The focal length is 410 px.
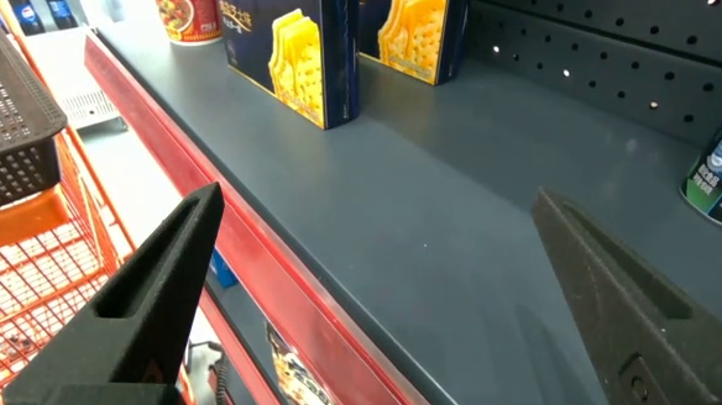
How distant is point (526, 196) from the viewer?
0.811ft

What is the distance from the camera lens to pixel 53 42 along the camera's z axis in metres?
1.239

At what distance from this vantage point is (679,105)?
0.941ft

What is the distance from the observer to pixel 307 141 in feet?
0.929

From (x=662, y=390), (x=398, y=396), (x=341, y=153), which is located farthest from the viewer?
(x=341, y=153)

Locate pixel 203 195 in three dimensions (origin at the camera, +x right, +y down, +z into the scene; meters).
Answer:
(-0.044, -0.002, 0.112)

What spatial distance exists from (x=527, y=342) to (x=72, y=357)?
0.558ft

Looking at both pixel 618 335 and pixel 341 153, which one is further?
pixel 341 153

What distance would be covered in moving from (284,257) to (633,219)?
198mm

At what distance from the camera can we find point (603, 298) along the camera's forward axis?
94 millimetres

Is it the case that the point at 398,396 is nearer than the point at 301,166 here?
Yes

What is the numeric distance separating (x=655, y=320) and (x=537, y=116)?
0.853 ft

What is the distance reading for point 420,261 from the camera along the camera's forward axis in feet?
0.692

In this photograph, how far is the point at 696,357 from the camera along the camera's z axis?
72mm

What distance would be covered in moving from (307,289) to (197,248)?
0.352 feet

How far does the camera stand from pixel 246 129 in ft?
0.960

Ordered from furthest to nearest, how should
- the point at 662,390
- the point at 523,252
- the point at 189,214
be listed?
the point at 523,252 → the point at 189,214 → the point at 662,390

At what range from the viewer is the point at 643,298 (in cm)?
8.6

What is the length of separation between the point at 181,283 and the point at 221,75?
0.302m

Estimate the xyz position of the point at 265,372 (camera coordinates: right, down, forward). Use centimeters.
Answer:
(-13.9, 24.4, 57.6)

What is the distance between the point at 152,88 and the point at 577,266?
34.7cm

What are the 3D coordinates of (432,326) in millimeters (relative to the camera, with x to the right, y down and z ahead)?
(32, 56, 185)

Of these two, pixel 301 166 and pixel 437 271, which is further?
pixel 301 166
